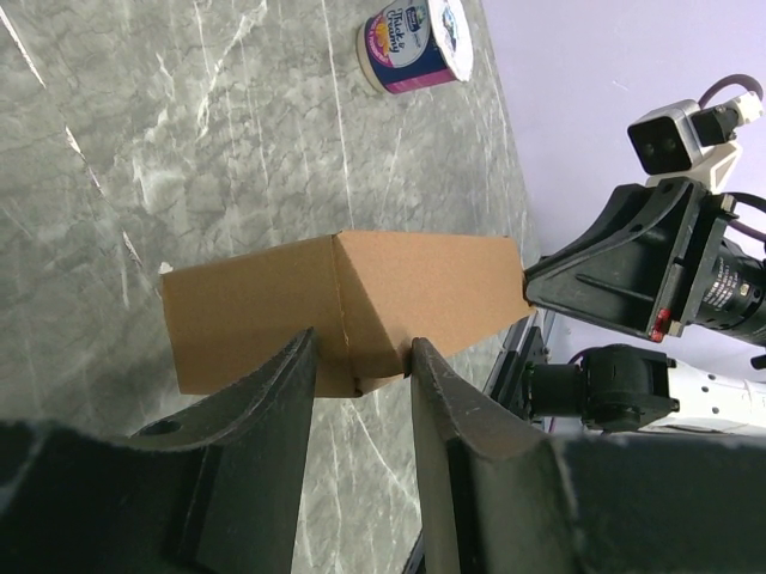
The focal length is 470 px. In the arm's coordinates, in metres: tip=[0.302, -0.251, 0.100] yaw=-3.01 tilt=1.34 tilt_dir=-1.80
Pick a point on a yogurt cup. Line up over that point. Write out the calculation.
Yogurt cup: at (413, 47)
Spot straight below the gripper: (362, 345)
Gap right in the picture ≈ 0.103 m
Gap up in the picture ≈ 0.215 m
Picture right, in the arm's axes = (cos(yaw), sin(yaw)) = (cos(-3.01), sin(-3.01)) = (-0.991, -0.131)
Picture up, in the arm's axes = (-sin(yaw), cos(yaw)) = (0.131, -0.991)
Move = gap right × picture right + gap up × picture up = 0.103 × (-0.991, -0.131) + 0.215 × (0.131, -0.991) = (-0.074, -0.227) m
Goal = tip + move = (0.302, -0.251) + (-0.074, -0.227) = (0.228, -0.478) m
Distance to move = √((-0.074)² + (-0.227)²) = 0.239 m
Lined up to begin with (within 0.02 m)? 0.239 ≥ 0.02, so no
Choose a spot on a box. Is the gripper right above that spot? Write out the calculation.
Box: at (374, 289)
Spot straight below the gripper: (362, 345)
Gap right in the picture ≈ -0.002 m
Gap up in the picture ≈ 0.017 m
Picture right, in the arm's axes = (cos(yaw), sin(yaw)) = (cos(-3.01), sin(-3.01)) = (-0.991, -0.131)
Picture up, in the arm's axes = (-sin(yaw), cos(yaw)) = (0.131, -0.991)
Move = gap right × picture right + gap up × picture up = -0.002 × (-0.991, -0.131) + 0.017 × (0.131, -0.991) = (0.004, -0.017) m
Goal = tip + move = (0.302, -0.251) + (0.004, -0.017) = (0.306, -0.268) m
Distance to move = √(0.004² + (-0.017)²) = 0.017 m
Lined up (within 0.02 m)? 0.017 < 0.02, so yes
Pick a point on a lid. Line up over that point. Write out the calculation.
Lid: at (461, 68)
Spot straight below the gripper: (362, 345)
Gap right in the picture ≈ 0.141 m
Gap up in the picture ≈ 0.217 m
Picture right, in the arm's axes = (cos(yaw), sin(yaw)) = (cos(-3.01), sin(-3.01)) = (-0.991, -0.131)
Picture up, in the arm's axes = (-sin(yaw), cos(yaw)) = (0.131, -0.991)
Move = gap right × picture right + gap up × picture up = 0.141 × (-0.991, -0.131) + 0.217 × (0.131, -0.991) = (-0.111, -0.234) m
Goal = tip + move = (0.302, -0.251) + (-0.111, -0.234) = (0.191, -0.485) m
Distance to move = √((-0.111)² + (-0.234)²) = 0.259 m
Lined up to begin with (within 0.02 m)? 0.259 ≥ 0.02, so no
